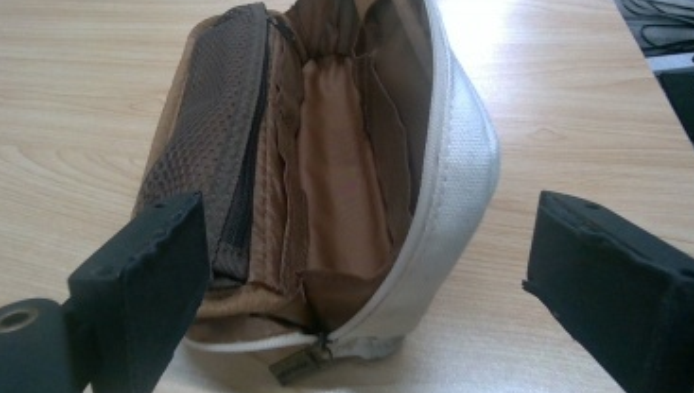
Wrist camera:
Tell me the distance from the camera to the surface at <258, 119>.
A: 0.18 m
B: 0.07 m
C: 0.12 m
Answer: A
What's the range from the camera to the pouch at <329, 152>?
A: 0.12 m
B: 0.06 m
C: 0.49 m
D: 0.24 m
Answer: D
Depth-wise, the surface at <42, 252> or the surface at <543, 42>: which comes first?
A: the surface at <42, 252>
B: the surface at <543, 42>
Answer: A
How far from the camera would you say the surface at <256, 50> is?
A: 0.32 m
B: 0.14 m
C: 0.09 m
D: 0.21 m
Answer: D
Tell me the distance from the viewpoint to the surface at <469, 74>.
A: 0.14 m
B: 0.29 m
Answer: B
Can you tell if the surface at <505, 284> is closer to the camera than the surface at <371, 382>?
A: No
B: Yes
Answer: A
If you measured straight from the pouch at <329, 152> to the surface at <371, 382> with a ruler, what would you get?
A: 0.19 m
B: 0.13 m
C: 0.41 m
D: 0.28 m
Answer: B
What's the 3D distance the surface at <256, 50> to the surface at <42, 252>?
A: 0.15 m
B: 0.26 m
Answer: A
